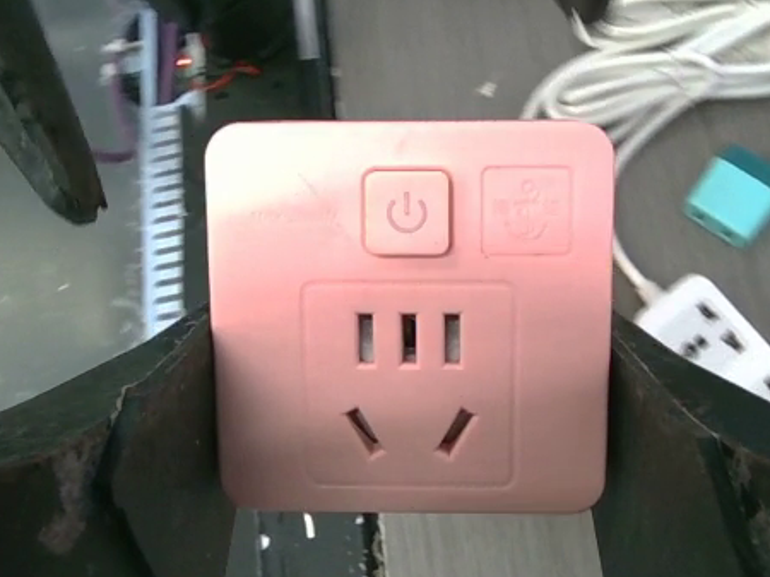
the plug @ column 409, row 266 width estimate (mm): 58
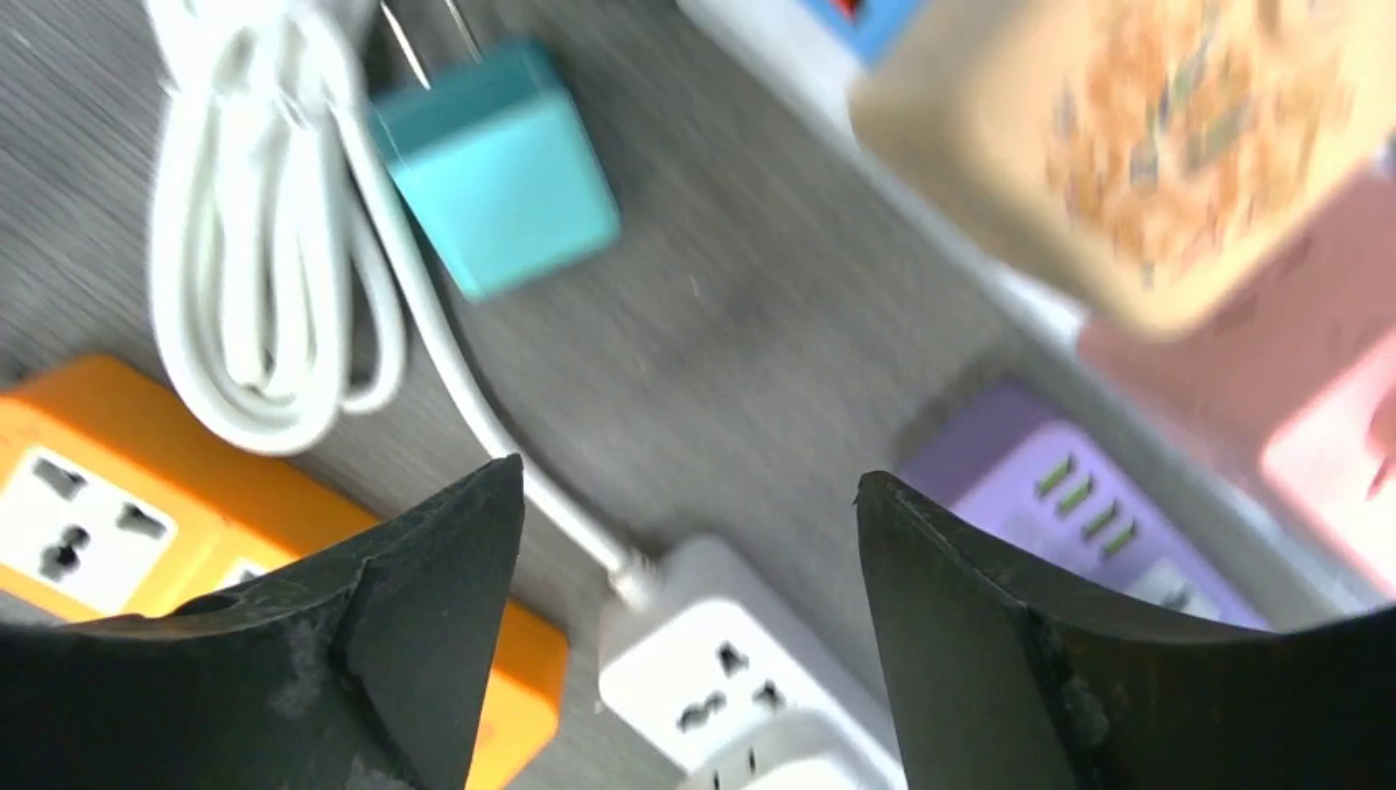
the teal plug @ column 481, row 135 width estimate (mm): 41
